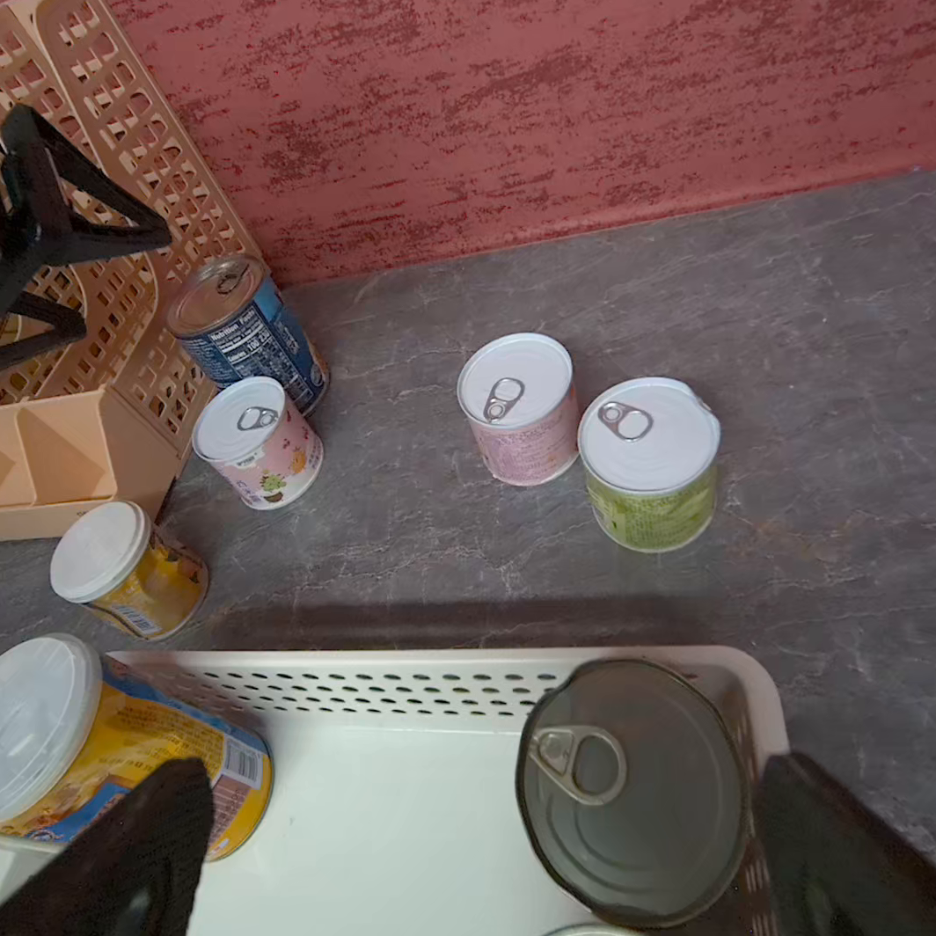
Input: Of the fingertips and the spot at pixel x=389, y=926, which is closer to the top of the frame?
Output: The fingertips.
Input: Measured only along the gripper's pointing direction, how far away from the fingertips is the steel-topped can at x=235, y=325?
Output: Around 36.4cm.
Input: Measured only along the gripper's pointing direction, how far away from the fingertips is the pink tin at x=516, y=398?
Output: Around 28.6cm.
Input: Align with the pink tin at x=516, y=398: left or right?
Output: Right.
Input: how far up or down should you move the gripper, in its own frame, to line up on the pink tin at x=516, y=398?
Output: 4.8cm down.
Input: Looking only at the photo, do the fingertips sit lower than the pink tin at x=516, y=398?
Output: Yes.
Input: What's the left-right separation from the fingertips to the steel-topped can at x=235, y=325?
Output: 17.9cm left.
